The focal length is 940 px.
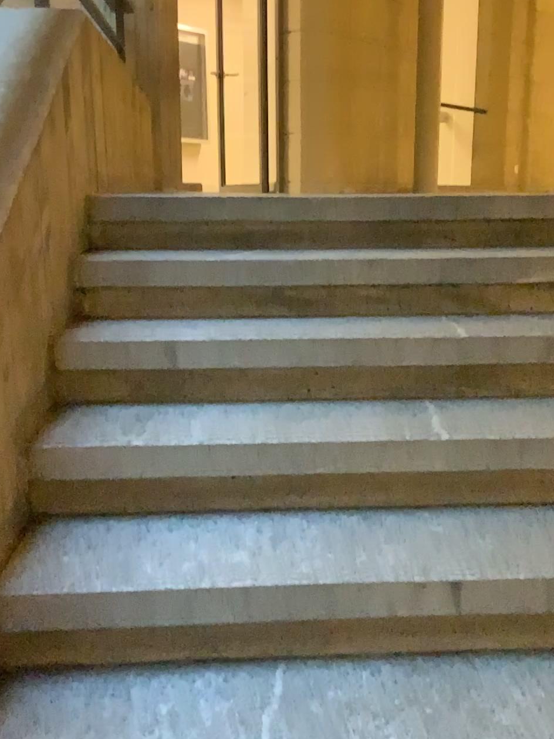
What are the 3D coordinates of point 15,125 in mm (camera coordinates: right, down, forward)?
(-563, -523, 2054)

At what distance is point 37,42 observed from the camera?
248 centimetres

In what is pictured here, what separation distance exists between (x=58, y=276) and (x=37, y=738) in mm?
1132

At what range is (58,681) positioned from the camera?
1.52 meters

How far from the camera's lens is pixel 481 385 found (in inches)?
85.1

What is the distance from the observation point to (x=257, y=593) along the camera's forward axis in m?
1.53

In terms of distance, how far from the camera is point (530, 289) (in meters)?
2.47

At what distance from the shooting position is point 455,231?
2.71 meters

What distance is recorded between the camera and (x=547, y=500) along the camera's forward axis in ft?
6.12

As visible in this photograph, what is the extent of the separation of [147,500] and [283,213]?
3.78 feet

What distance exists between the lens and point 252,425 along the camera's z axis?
197 cm

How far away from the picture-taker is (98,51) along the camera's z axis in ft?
9.87

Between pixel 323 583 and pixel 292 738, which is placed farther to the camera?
pixel 323 583

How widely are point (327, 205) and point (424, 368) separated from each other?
750 millimetres

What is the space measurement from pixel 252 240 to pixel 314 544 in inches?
46.8

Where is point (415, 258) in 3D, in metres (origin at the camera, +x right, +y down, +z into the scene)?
(0.39, -0.31, 2.64)

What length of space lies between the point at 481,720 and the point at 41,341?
3.77ft

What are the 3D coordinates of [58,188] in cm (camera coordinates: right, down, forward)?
(-52, -43, 227)

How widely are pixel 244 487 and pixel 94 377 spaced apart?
0.49m
